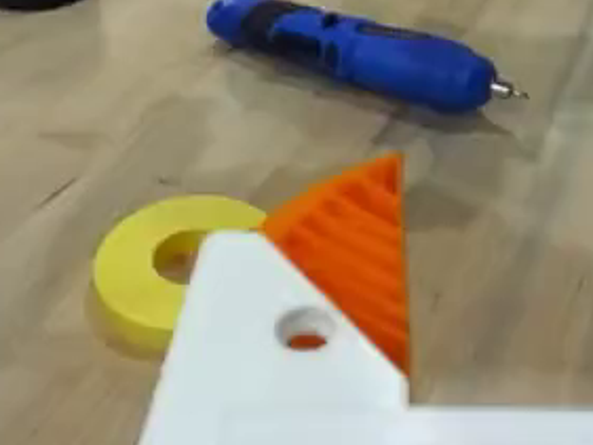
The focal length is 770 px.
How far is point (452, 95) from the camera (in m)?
0.48
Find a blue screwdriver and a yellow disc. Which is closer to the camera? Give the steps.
Blue screwdriver: pixel (421, 68), depth ≈ 48.6 cm
Yellow disc: pixel (159, 235), depth ≈ 37.3 cm
Compare the depths: 37.3 < 48.6
Closer: yellow disc
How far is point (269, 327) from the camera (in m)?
0.13
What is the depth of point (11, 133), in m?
0.45
